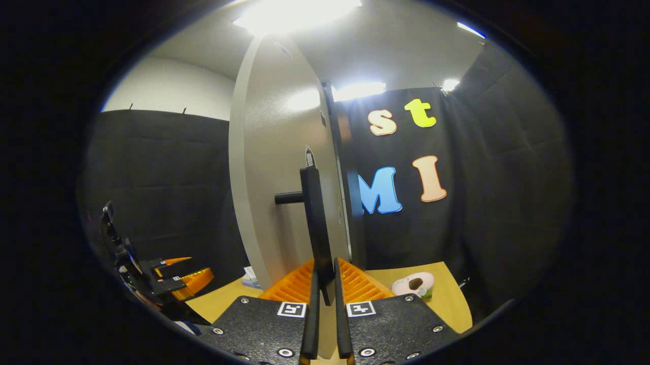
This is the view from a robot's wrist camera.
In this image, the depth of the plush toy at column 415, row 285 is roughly 435 mm.
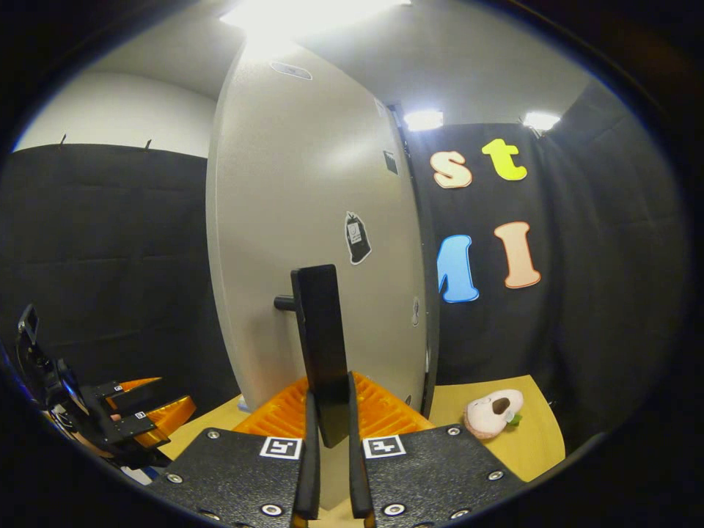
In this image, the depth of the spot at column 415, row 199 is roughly 403 mm.
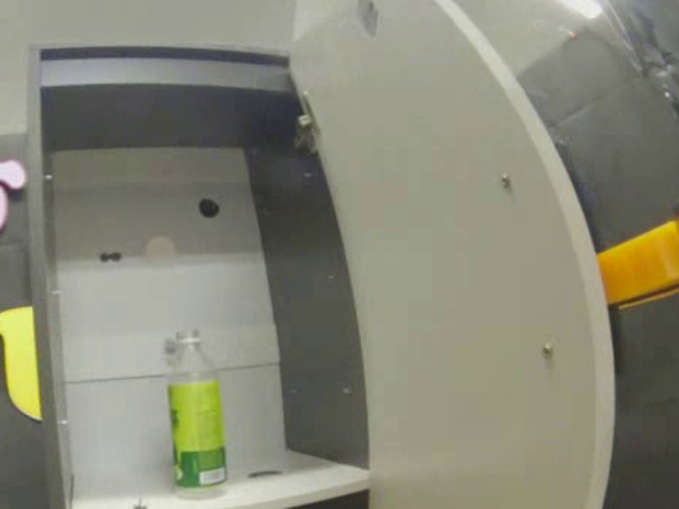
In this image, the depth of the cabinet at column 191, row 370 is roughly 524 mm.
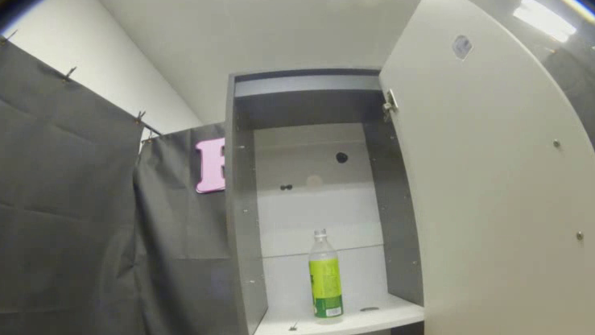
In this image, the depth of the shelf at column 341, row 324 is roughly 433 mm.
